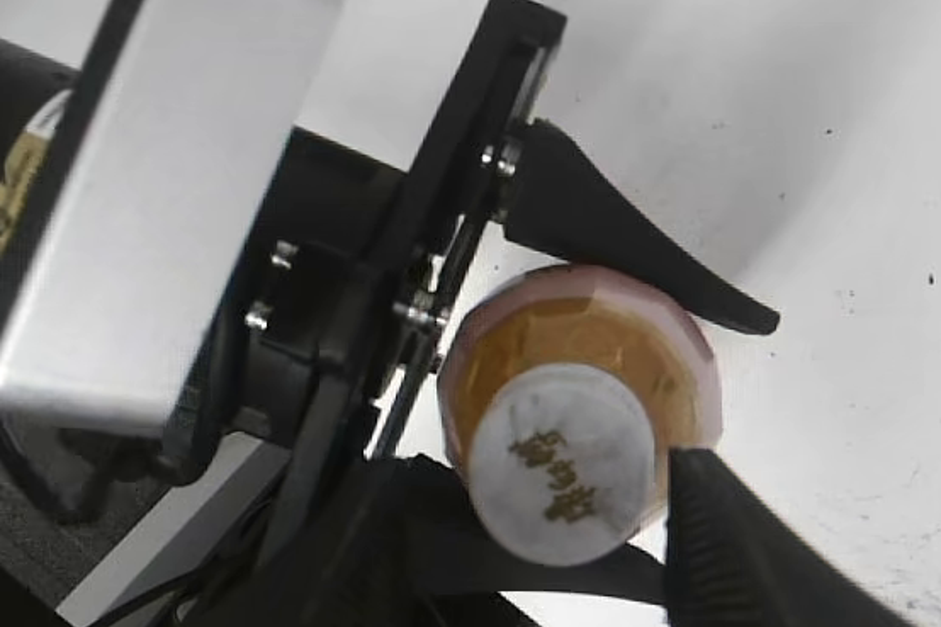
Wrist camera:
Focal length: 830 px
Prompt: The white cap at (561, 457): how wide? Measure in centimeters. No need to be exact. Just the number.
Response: 3

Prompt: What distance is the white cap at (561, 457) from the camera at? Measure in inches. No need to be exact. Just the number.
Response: 5

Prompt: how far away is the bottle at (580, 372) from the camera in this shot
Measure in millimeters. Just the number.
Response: 126

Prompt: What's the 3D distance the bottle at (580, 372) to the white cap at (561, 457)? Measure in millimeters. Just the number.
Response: 13

